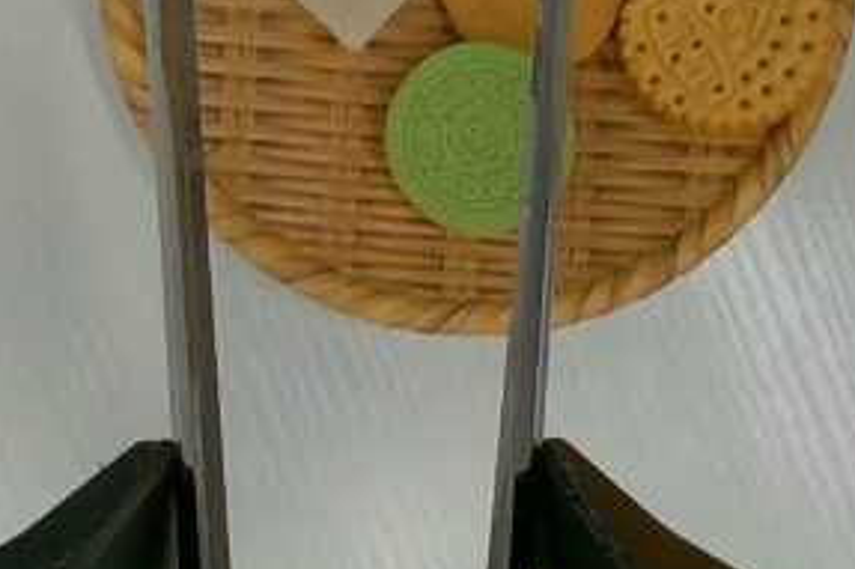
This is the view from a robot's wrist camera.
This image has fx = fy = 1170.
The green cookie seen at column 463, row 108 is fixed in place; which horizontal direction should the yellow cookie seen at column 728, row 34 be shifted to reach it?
left
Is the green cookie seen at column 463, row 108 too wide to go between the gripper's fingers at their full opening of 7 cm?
No.
